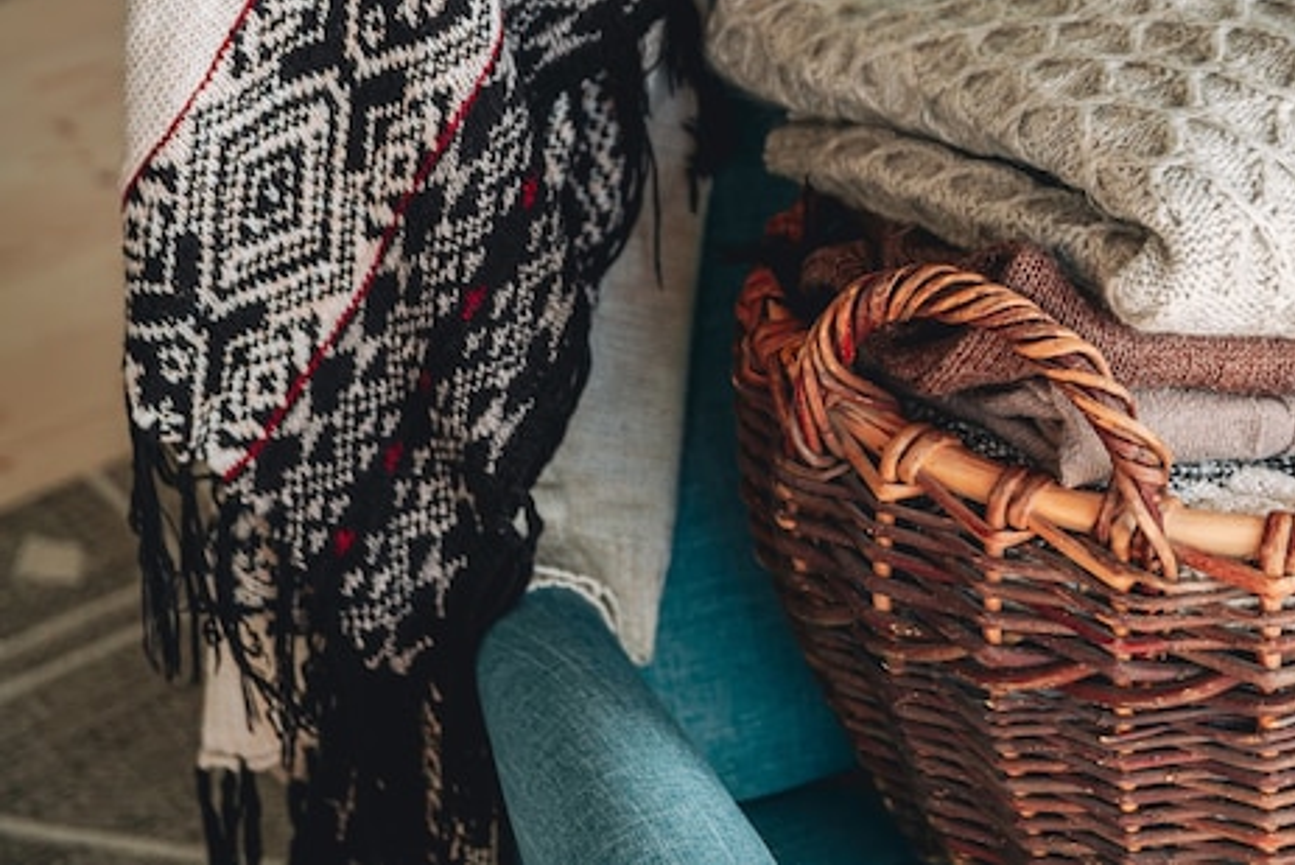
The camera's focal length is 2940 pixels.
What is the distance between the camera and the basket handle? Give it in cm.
Looking through the camera, the basket handle is about 104.5 centimetres away.
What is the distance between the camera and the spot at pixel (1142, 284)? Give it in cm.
Looking through the camera, the spot at pixel (1142, 284) is about 105.2 centimetres away.
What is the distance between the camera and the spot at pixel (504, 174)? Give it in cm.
Looking through the camera, the spot at pixel (504, 174) is about 120.5 centimetres away.
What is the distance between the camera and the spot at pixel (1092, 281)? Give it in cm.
Looking through the camera, the spot at pixel (1092, 281) is about 109.6 centimetres away.
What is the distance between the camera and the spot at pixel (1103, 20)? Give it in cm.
Looking through the camera, the spot at pixel (1103, 20) is about 114.5 centimetres away.
